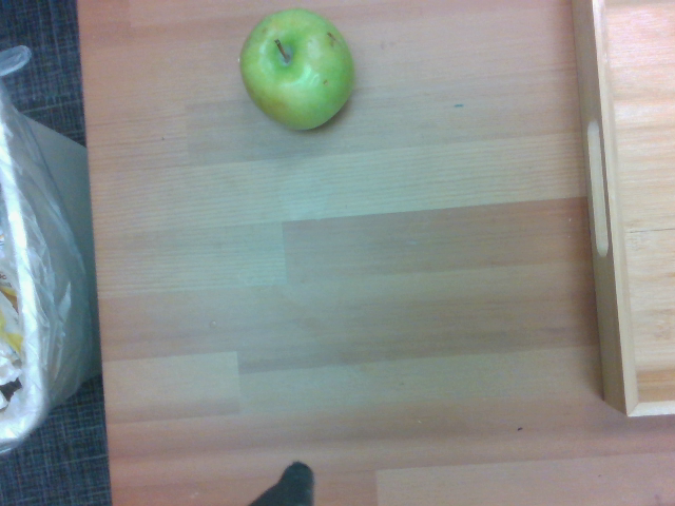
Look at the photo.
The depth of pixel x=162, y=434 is 17 in.
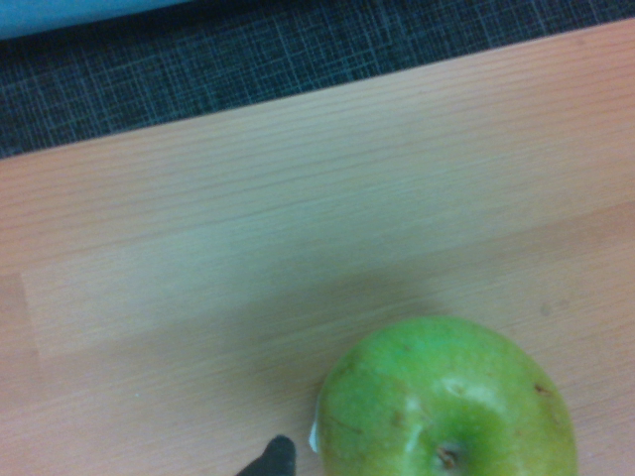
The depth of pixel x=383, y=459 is 6 in.
